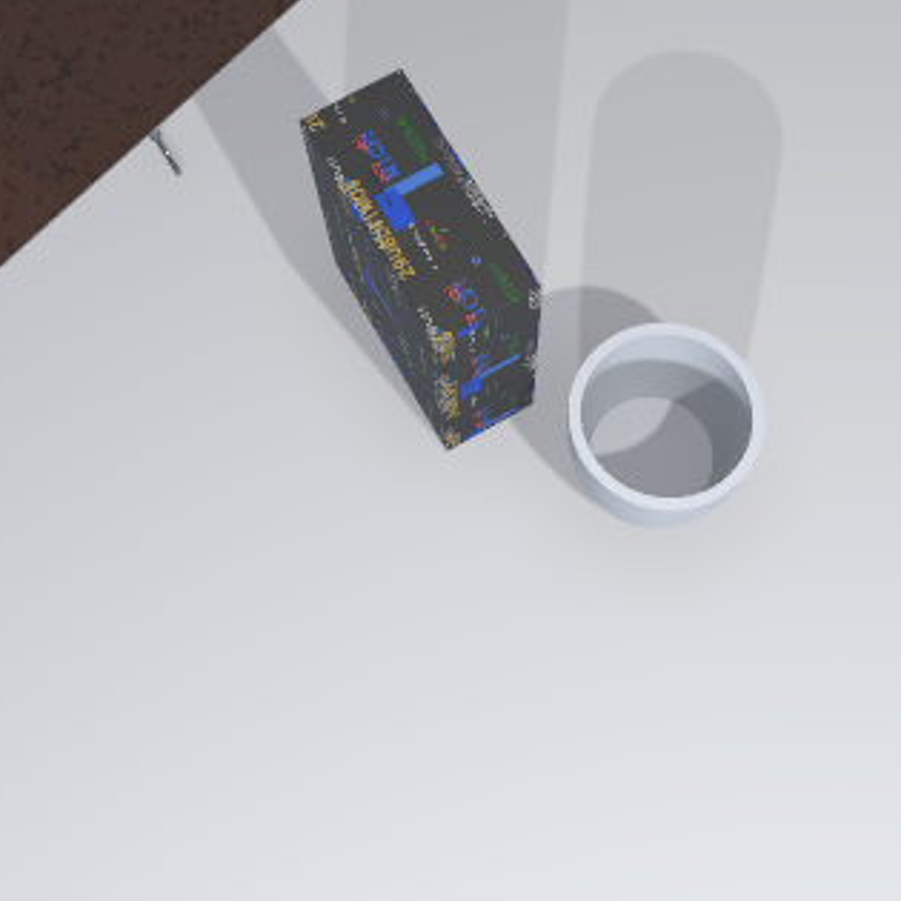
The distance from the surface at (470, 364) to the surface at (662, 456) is 11.6 cm.
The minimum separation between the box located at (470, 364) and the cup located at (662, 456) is 1.7 cm.
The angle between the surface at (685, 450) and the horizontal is 0 degrees.
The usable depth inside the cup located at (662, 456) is 5.7 cm.
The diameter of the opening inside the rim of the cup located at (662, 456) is 6.4 cm.
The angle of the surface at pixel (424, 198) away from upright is 90 degrees.
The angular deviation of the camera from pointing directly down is 16 degrees.
